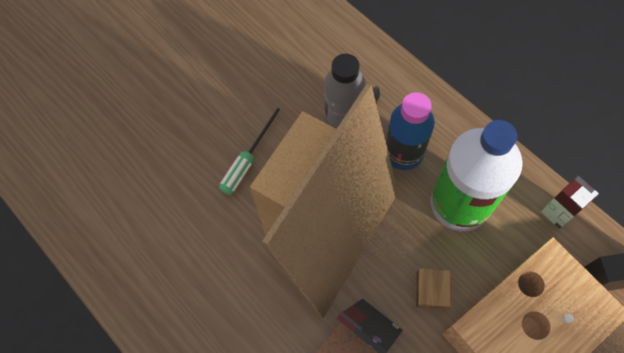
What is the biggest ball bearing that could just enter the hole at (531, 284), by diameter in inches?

1.0

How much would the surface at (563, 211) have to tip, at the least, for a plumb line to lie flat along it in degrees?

0

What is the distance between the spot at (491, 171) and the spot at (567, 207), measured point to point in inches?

5.5

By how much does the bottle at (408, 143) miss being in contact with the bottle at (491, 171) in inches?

1.2

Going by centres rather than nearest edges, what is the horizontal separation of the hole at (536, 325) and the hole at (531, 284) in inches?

1.6

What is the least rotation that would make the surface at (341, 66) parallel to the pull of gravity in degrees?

90

